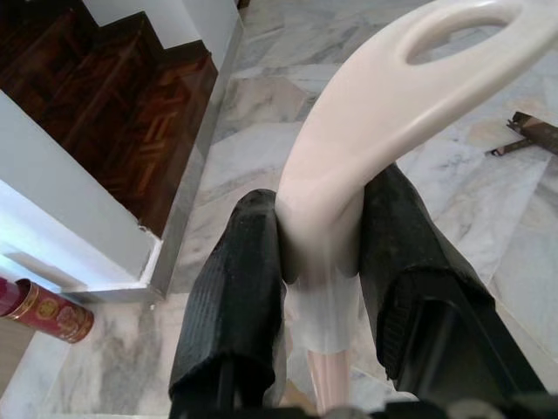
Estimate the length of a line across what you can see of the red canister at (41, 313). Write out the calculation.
Physical size: about 9.6 cm
Edge pixels: (36, 329), (49, 292)
Apparent size = sqrt((49 - 36)^2 + (329 - 292)^2) = 39 px
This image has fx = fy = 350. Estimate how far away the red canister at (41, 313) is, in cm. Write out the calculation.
Distance = focal length * physical size / apparent size = 350 * 9.6 / 39 = 86.2 cm
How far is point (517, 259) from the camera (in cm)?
79.4
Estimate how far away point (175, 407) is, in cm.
8.5
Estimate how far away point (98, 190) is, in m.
0.841
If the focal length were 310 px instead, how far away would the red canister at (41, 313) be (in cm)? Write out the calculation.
Distance = focal length * physical size / apparent size = 310 * 9.6 / 39 = 76.3 cm
